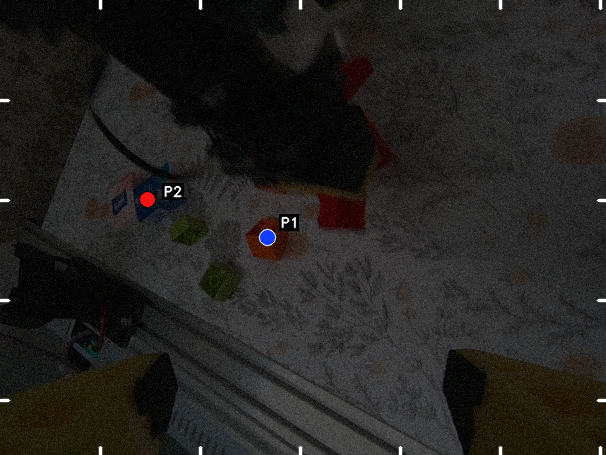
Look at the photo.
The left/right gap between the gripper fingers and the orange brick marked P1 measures 3.7 cm left.
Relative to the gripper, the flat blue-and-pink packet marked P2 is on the left.
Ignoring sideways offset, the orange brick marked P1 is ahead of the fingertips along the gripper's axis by 25.5 cm.
